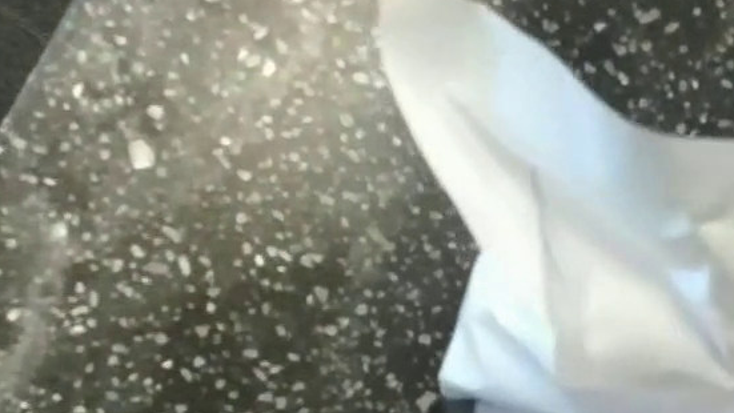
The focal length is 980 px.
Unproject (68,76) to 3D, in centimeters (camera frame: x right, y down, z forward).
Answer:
(-5.3, -2.3, 19.8)

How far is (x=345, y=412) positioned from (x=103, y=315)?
5.1 cm

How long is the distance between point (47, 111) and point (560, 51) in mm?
96

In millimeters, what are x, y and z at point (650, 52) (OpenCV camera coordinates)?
(52, -28, 175)

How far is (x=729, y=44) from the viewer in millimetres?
172

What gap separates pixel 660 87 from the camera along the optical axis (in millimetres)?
176

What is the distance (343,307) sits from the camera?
0.197m

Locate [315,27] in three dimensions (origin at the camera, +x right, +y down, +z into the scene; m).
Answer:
(-0.009, -0.032, 0.186)

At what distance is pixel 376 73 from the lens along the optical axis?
7.32 inches

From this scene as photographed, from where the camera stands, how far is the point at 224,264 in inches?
7.87

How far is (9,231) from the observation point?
0.677 ft

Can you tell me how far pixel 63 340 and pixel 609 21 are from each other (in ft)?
0.409

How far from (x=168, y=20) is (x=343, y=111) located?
0.035 m

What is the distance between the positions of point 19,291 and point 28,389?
0.021 meters

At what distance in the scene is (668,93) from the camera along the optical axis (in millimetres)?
176

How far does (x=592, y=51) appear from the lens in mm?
177

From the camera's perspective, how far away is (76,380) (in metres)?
0.211
